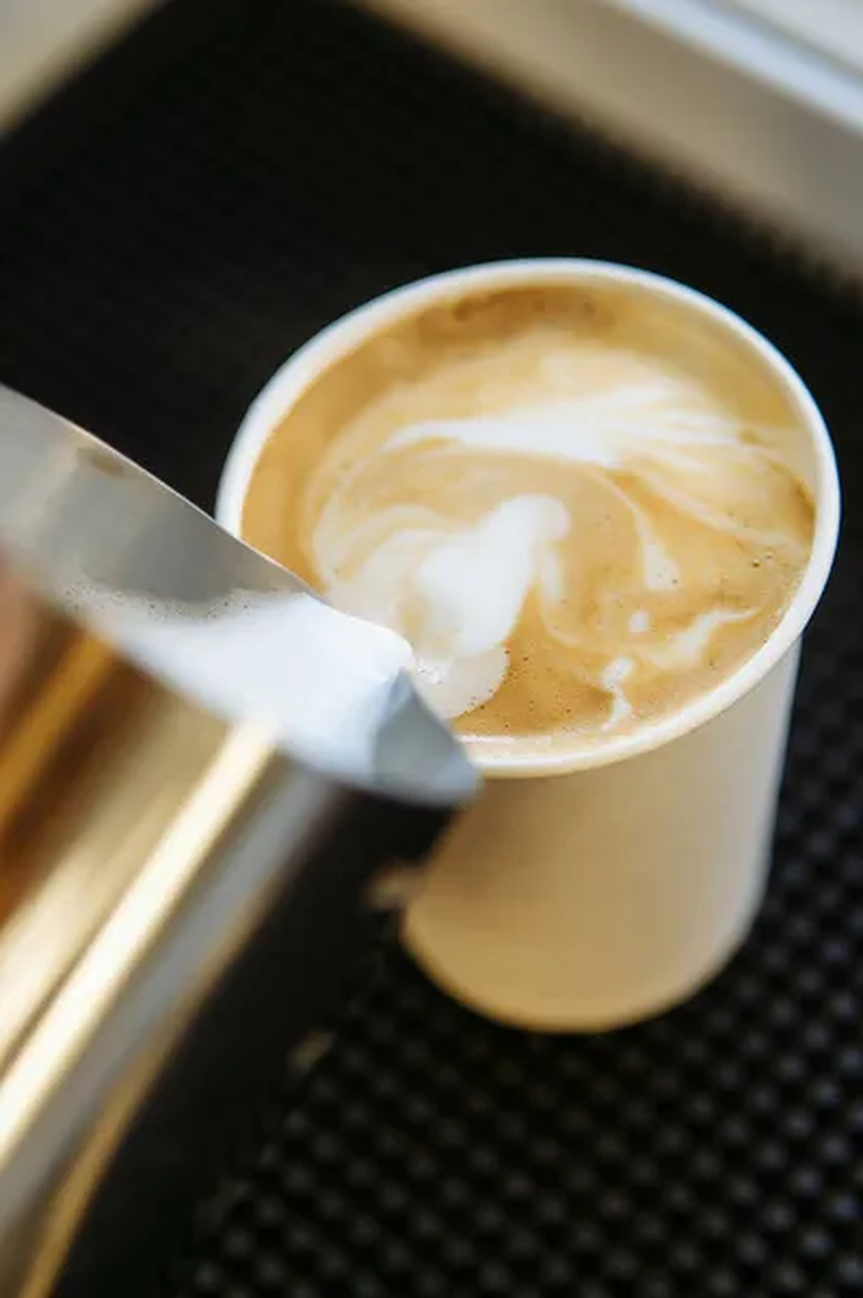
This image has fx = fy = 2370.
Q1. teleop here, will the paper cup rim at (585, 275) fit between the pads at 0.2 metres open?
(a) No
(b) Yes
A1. (b)

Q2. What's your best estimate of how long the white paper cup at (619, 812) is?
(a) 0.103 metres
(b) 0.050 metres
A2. (a)

